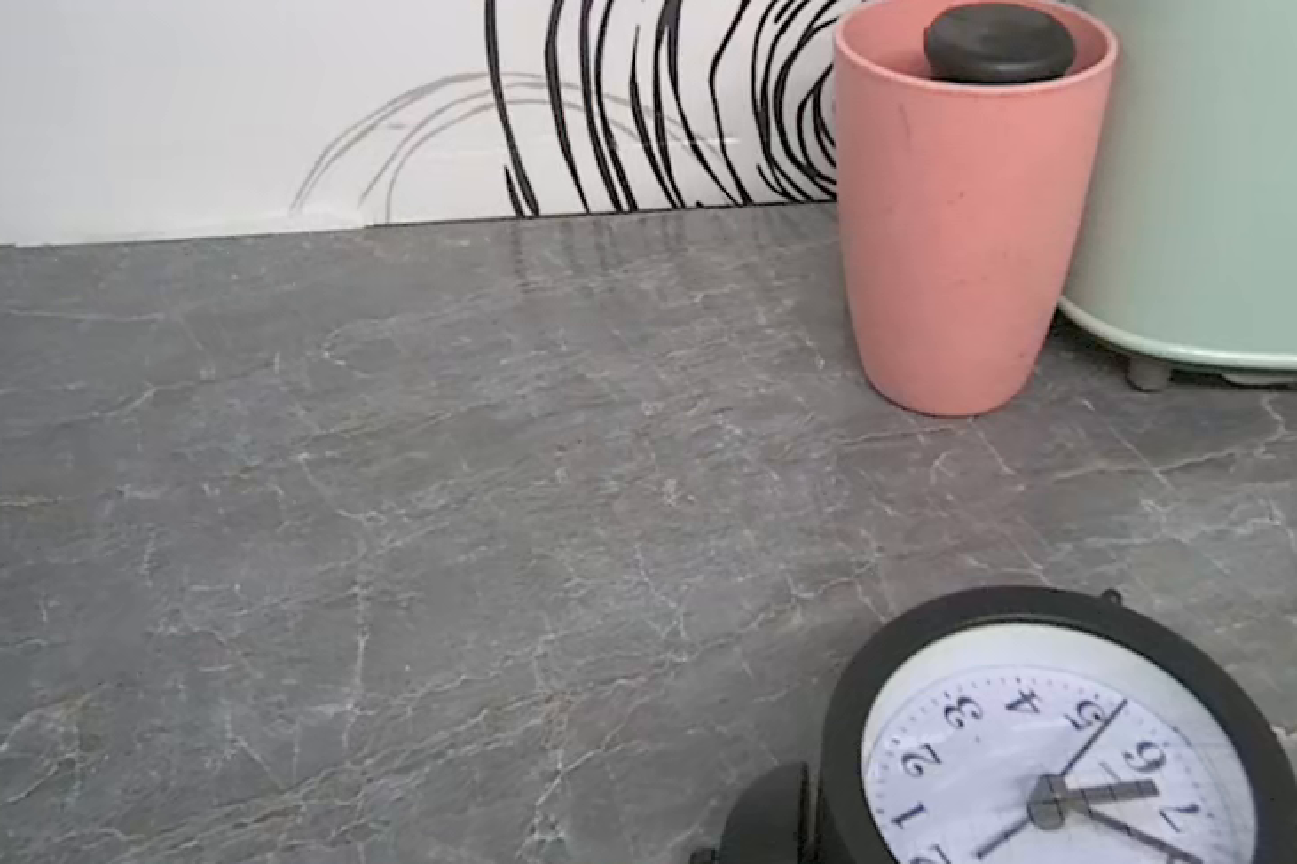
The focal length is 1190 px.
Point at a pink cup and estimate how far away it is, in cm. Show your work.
Position in the image: (967, 164)
Edge pixels: (840, 203), (1083, 203)
Span in pixels = 1083 - 840 = 243 px
Actual span ≈ 6.7 cm
Depth = focal length × actual span / span in pixels = 1190 × 6.7 / 243 = 32.8 cm
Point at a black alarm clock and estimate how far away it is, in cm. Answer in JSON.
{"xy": [1038, 850], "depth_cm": 21.5}
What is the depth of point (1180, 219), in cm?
33.9
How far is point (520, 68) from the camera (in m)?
0.496
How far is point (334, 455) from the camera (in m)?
0.351
